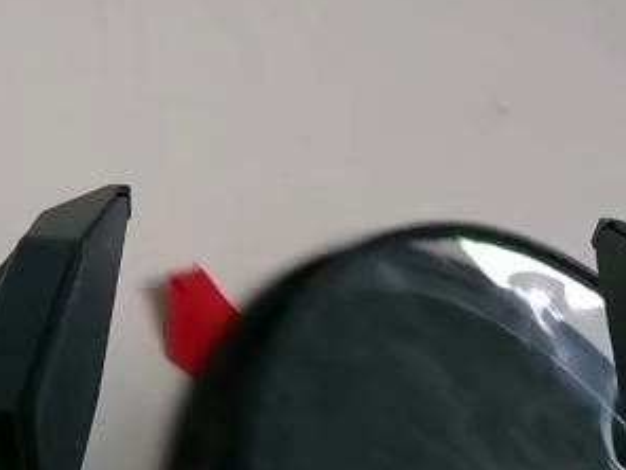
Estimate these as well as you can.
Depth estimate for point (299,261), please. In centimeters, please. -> 27.4 cm.
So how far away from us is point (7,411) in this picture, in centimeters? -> 7.8 cm.
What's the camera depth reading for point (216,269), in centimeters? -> 25.9 cm.
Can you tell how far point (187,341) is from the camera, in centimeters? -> 24.3 cm.
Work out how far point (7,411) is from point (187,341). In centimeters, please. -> 16.6 cm.
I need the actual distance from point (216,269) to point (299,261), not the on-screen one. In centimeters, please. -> 2.9 cm.
